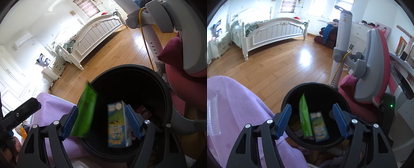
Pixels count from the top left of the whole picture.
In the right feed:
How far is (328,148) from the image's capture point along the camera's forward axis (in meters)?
0.190

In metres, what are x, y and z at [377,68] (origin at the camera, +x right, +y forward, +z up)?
(0.268, 0.235, 0.072)

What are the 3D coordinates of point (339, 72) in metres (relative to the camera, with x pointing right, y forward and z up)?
(0.188, 0.496, 0.094)

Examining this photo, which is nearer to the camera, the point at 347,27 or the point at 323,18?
the point at 347,27

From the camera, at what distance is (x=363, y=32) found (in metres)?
1.260

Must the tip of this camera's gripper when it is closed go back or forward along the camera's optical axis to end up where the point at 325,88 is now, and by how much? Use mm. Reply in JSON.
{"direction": "forward", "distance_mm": 232}

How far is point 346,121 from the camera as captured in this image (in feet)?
0.244

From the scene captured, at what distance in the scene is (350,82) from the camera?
1.395 feet

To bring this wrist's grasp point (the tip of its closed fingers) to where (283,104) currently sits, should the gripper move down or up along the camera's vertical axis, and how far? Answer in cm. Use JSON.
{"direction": "down", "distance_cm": 2.7}

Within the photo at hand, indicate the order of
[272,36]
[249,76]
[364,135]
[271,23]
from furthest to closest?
[272,36]
[271,23]
[249,76]
[364,135]

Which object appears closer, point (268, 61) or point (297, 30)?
point (268, 61)

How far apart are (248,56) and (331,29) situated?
2163mm

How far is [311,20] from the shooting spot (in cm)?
245.4

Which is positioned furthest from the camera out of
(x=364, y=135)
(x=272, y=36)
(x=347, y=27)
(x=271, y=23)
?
(x=272, y=36)

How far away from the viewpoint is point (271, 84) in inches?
33.03

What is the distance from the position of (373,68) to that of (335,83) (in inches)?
12.67

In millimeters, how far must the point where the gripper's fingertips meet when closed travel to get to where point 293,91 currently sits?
179

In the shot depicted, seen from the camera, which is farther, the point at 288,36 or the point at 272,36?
the point at 288,36

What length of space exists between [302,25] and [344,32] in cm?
203.2

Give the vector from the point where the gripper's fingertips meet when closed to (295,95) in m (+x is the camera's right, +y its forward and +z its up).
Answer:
(-0.062, 0.189, -0.002)

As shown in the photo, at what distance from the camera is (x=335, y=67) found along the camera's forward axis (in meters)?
0.476

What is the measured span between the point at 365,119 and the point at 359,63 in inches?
12.14

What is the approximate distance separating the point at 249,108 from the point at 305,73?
1.012 metres

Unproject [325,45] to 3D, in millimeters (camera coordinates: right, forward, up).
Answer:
(438, 2186, 1259)

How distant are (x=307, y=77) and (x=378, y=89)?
2.851 feet

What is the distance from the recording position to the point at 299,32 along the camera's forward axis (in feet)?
6.067

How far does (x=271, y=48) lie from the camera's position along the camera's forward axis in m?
1.452
